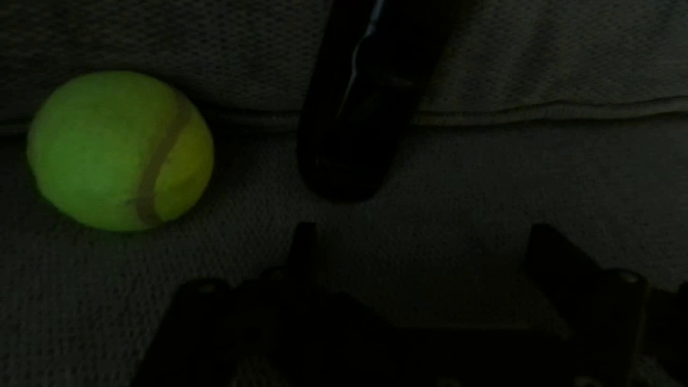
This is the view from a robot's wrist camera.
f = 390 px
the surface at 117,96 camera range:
0.135 m
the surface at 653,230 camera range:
0.182 m
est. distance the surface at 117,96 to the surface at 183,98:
0.023 m
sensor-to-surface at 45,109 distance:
0.134 m
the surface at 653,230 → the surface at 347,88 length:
0.155 m
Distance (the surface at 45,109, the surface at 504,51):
0.186 m
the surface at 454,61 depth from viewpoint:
0.181 m
